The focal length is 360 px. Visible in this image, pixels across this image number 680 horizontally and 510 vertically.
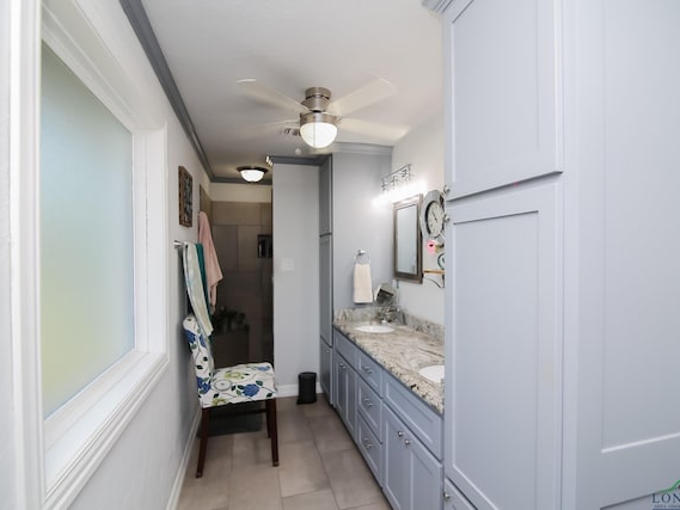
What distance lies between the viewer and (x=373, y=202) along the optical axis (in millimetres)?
3174

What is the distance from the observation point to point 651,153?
2.79ft

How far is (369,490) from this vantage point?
2.10 metres

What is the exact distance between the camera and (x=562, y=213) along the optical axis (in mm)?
802

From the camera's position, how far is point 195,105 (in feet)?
7.48

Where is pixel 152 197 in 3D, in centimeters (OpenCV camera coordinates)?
(-91, -28, 177)

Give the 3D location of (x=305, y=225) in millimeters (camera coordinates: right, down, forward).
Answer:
(-342, -299, 3605)

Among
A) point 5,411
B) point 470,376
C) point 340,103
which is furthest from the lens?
point 340,103

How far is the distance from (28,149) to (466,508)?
1522 mm

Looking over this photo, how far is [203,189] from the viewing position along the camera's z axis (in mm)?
3577

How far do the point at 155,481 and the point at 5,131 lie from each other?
1640 millimetres

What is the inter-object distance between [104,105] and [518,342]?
1.66 metres

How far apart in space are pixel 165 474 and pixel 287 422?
125 centimetres

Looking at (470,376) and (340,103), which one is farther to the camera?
(340,103)

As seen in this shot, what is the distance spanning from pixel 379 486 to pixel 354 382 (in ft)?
2.12

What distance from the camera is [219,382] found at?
2.41 m

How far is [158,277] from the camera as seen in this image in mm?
1776

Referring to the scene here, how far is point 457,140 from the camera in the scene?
46.7 inches

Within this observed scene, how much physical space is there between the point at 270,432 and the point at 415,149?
229cm

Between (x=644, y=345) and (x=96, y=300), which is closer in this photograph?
(x=644, y=345)

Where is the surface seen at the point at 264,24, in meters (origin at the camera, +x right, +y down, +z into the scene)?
(-0.30, -0.93, 1.46)

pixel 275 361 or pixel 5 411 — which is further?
pixel 275 361

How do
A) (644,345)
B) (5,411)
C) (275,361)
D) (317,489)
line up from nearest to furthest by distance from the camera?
1. (5,411)
2. (644,345)
3. (317,489)
4. (275,361)
